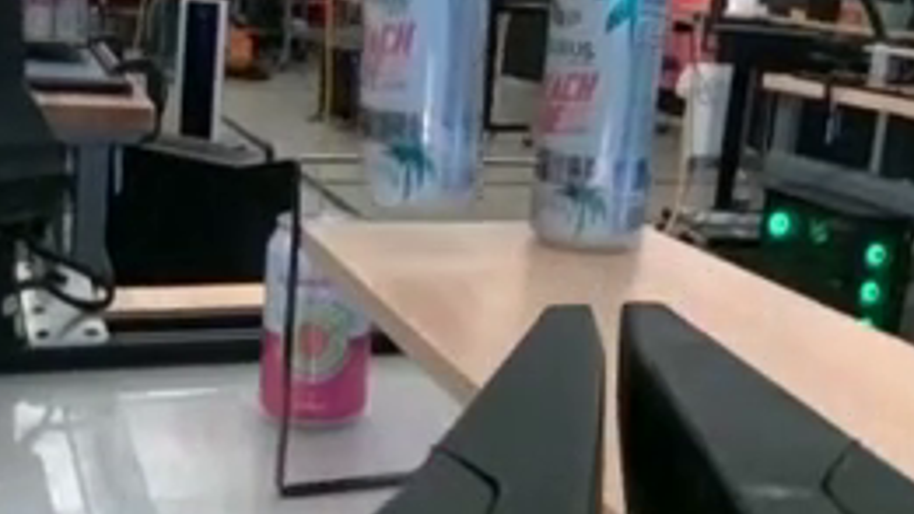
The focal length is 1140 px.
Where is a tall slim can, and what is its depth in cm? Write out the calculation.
Location: (425, 40)
Opposite edges: (361, 35), (483, 41)
Span in pixels = sqrt((483 - 361)^2 + (41 - 35)^2) = 122 px
Actual span: about 5.5 cm
Depth = focal length * actual span / span in pixels = 1140 * 5.5 / 122 = 51.4 cm
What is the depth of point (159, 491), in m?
0.59
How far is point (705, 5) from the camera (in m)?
4.94
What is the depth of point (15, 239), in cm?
72.4
